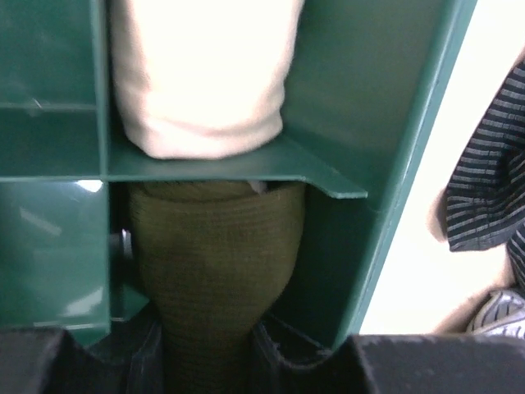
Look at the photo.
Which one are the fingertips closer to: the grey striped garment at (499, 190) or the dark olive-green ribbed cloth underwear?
closer: the dark olive-green ribbed cloth underwear
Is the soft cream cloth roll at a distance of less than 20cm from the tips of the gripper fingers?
yes
